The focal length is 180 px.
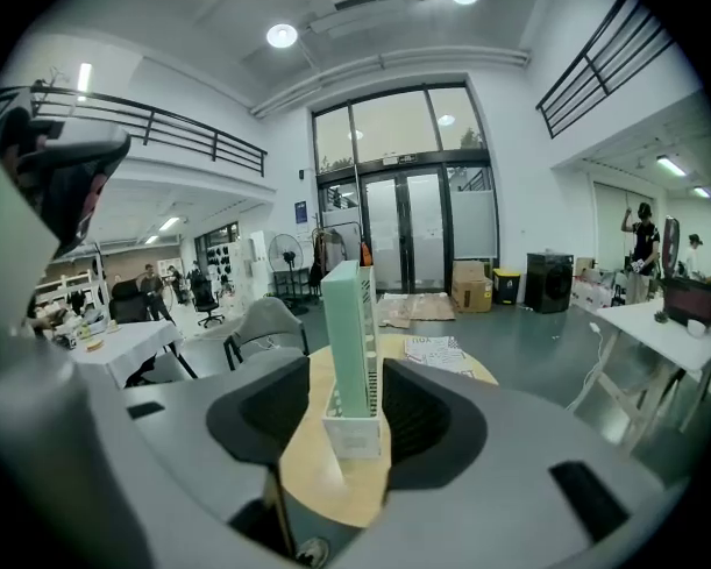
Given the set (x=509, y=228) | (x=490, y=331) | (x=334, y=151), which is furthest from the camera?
(x=334, y=151)

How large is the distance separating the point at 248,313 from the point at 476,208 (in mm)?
3510

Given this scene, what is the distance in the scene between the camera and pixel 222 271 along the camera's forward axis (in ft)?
16.218

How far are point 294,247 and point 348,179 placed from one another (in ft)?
5.543

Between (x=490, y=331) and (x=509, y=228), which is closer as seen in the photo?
(x=490, y=331)

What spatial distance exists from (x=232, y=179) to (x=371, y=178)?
256.3 cm

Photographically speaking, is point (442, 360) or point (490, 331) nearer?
point (442, 360)

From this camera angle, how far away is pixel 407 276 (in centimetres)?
318.3

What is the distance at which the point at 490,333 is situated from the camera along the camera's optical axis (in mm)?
1704

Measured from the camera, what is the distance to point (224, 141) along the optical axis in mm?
2161

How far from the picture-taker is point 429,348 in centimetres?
47.3

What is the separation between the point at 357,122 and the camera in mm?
2769

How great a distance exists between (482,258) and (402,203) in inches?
68.82

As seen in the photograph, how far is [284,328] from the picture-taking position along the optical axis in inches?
45.11

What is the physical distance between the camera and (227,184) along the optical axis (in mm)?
2362

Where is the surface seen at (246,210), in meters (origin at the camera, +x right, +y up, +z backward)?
(-2.708, 1.831, -3.698)

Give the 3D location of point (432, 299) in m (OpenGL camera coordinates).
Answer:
(1.307, -0.264, -2.861)

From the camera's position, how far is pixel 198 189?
197.1cm

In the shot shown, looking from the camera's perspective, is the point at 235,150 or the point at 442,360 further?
the point at 235,150

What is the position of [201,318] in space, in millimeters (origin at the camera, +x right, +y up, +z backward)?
(-3774, -875, -3460)

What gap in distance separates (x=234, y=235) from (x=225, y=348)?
4.869m

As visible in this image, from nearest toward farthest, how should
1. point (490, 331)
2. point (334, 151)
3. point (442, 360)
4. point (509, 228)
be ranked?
point (442, 360) → point (490, 331) → point (509, 228) → point (334, 151)

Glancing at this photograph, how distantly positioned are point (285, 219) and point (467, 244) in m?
3.561
